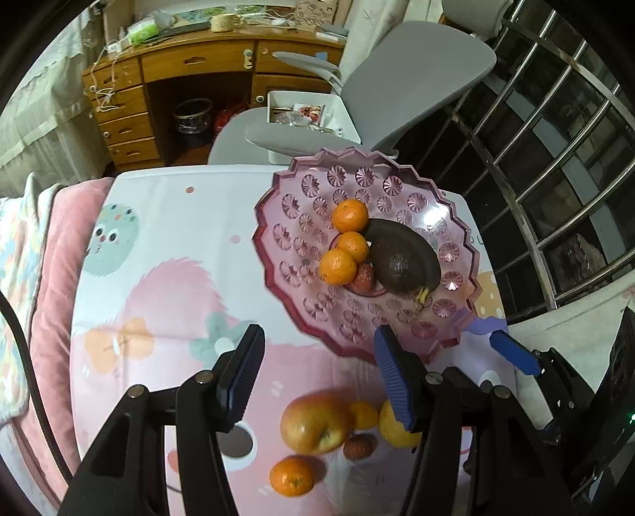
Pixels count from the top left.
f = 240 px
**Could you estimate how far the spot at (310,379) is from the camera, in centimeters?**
About 23.8 centimeters from the camera.

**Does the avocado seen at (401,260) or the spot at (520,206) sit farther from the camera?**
The spot at (520,206) is the more distant one.

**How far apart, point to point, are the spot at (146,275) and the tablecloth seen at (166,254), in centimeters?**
My estimate is 3.7 centimeters.

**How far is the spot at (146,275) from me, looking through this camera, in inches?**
It's about 9.5 inches away.

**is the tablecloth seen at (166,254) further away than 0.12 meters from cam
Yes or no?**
Yes

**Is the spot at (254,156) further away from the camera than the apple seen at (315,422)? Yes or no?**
Yes

